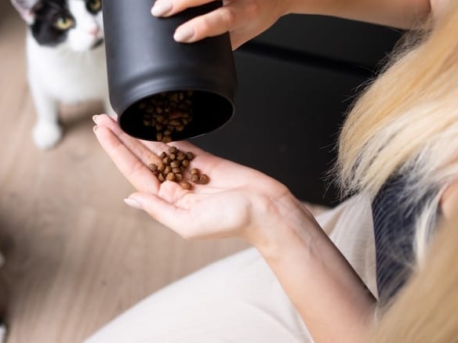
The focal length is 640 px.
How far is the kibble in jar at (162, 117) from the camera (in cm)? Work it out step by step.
Endpoints: (139, 110), (192, 110)
True size ≈ 5.9 cm
Size in the image = 192 - 139 = 53 px
Distance = focal length * true size / size in the image = 640 * 5.9 / 53 = 71.2 cm
